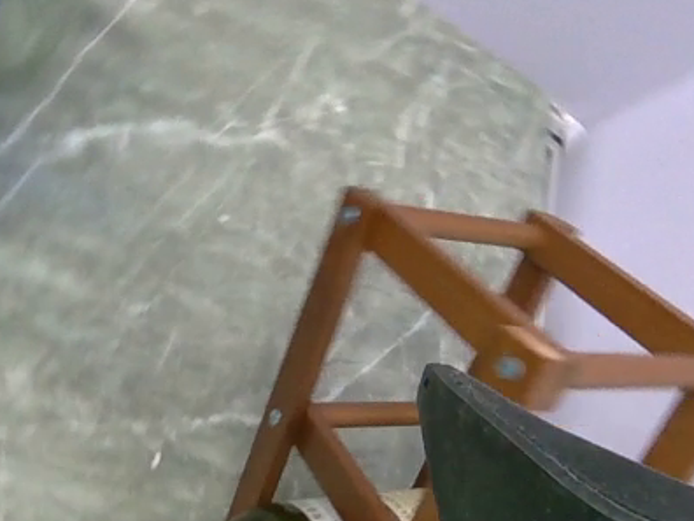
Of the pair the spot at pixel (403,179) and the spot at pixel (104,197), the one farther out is the spot at pixel (403,179).
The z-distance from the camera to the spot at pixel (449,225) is 0.346 m.
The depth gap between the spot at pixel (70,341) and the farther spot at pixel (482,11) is 0.262 m.
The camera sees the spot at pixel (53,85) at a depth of 0.426 m.
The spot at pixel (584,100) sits 0.720 m from the camera.
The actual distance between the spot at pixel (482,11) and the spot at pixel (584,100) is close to 0.135 m.
